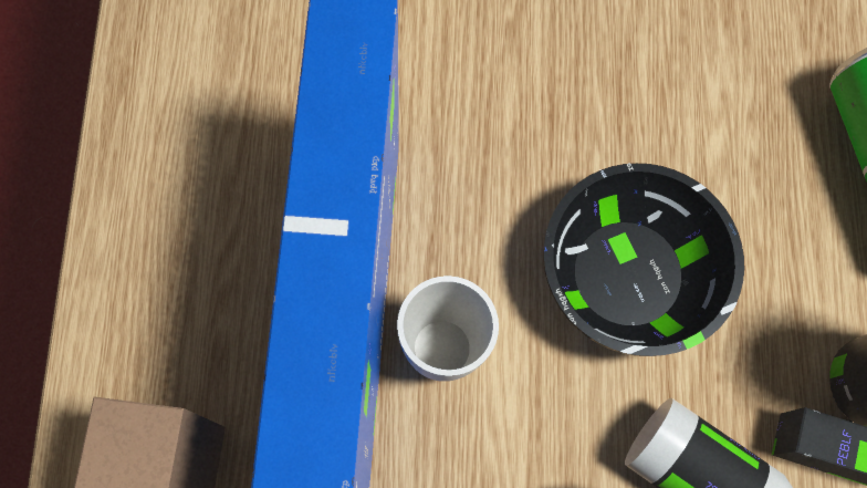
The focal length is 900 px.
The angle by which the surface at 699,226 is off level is 63 degrees.
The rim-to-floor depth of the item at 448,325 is 2.6 inches.
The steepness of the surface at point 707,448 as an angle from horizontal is 15 degrees.
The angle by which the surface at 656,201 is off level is 59 degrees.
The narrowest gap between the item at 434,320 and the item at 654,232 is 1.5 inches.
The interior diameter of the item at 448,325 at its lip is 1.7 inches.
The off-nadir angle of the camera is 16 degrees.
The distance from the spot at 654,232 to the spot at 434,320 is 5.3 inches.
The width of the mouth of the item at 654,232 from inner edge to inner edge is 3.7 inches.
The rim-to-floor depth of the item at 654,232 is 1.4 inches.
